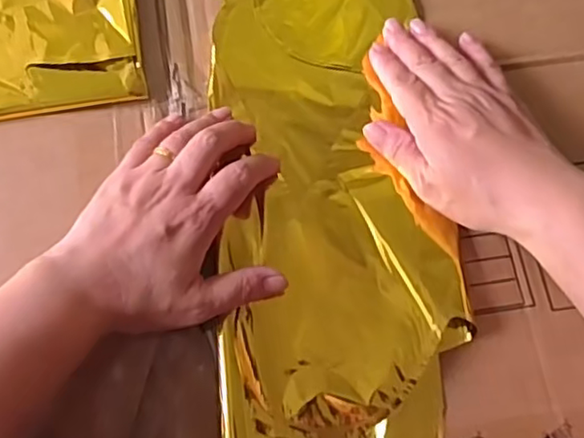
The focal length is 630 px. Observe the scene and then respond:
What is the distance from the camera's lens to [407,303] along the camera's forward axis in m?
0.385

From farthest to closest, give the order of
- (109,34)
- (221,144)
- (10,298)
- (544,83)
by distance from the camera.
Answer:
(544,83) → (109,34) → (221,144) → (10,298)

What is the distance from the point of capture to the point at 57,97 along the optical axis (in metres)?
0.406

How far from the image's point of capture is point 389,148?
1.331 feet

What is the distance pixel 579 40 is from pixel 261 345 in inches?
12.31

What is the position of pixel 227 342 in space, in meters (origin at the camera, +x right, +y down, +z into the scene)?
(-0.039, 0.072, 0.372)

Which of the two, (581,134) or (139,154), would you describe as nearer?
(139,154)

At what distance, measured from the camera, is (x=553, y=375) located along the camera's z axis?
394mm

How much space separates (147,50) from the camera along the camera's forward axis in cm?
43.1

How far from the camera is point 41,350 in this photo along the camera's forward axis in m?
0.307

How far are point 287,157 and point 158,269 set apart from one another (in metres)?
0.121

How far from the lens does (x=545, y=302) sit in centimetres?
40.5

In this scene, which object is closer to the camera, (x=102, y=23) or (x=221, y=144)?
(x=221, y=144)

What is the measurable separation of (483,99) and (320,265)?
0.140 m

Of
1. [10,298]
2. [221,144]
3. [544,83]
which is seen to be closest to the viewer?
[10,298]

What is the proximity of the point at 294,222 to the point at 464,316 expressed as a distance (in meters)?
0.114

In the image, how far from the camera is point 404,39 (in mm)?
432

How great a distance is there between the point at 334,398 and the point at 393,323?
2.17 inches

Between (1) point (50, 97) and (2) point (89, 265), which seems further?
(1) point (50, 97)

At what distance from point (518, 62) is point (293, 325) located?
9.71 inches

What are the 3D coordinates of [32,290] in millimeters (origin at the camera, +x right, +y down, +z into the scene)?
(-131, 36, 312)

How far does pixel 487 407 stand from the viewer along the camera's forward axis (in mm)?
384

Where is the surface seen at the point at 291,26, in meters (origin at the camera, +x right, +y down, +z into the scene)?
(-0.001, -0.137, 0.446)
